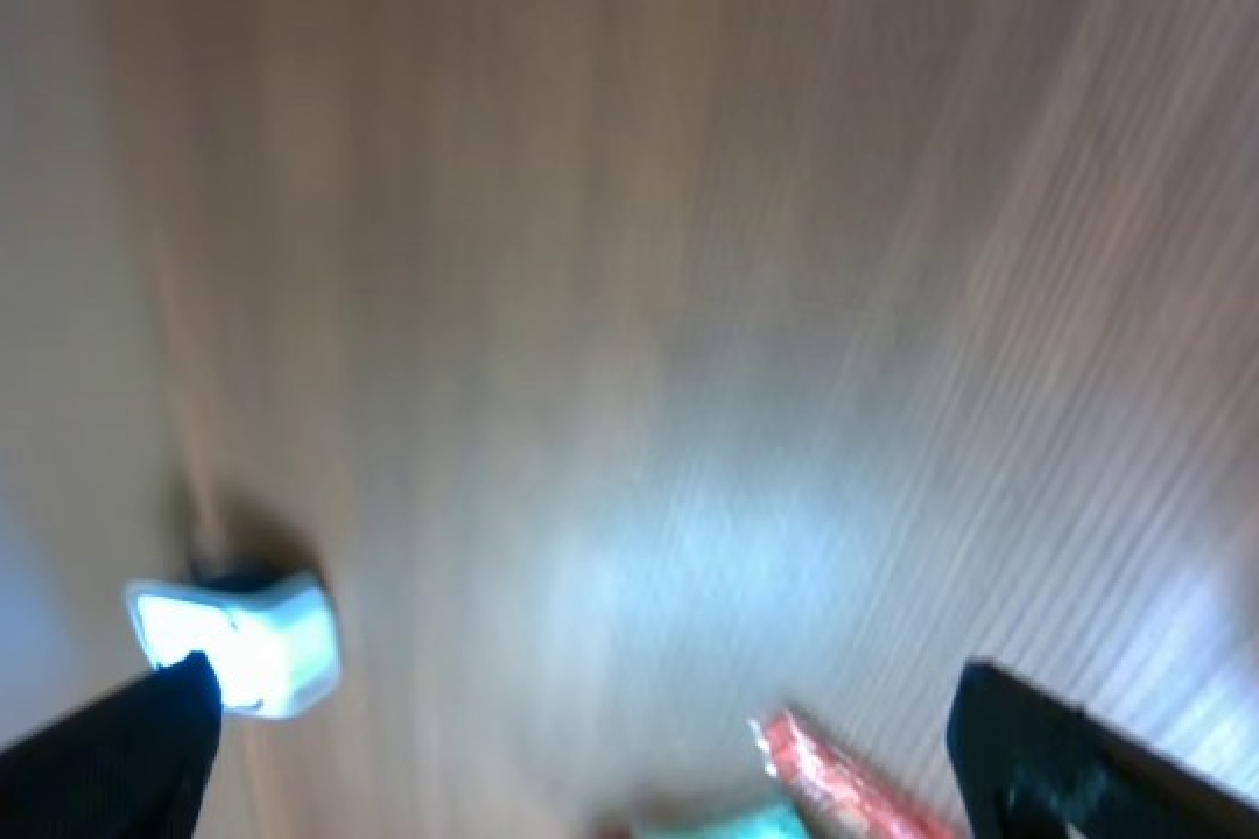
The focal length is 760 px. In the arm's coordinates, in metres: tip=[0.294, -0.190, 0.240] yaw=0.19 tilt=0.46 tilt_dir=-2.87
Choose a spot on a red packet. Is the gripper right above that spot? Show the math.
Red packet: pixel (821, 777)
Where the gripper would land: (873, 250)
Error right in the picture: about 0.022 m (as if seen from straight overhead; perspective puts the point's pixel left of the landing spot)
Error up in the picture: about -0.294 m
Picture right, in the arm's axes = (cos(yaw), sin(yaw)) = (cos(0.19), sin(0.19)) = (0.982, 0.189)
Picture up, in the arm's axes = (-sin(yaw), cos(yaw)) = (-0.189, 0.982)
Move = error right * picture right + error up * picture up = 0.022 * (0.982, 0.189) + (-0.294) * (-0.189, 0.982) = (0.077, -0.285) m
Goal = tip + move = (0.294, -0.190) + (0.077, -0.285) = (0.371, -0.475) m
Distance to move = sqrt(0.077^2 + (-0.285)^2) = 0.295 m
Lined up (within 0.02 m)? 0.295 >= 0.02, so no
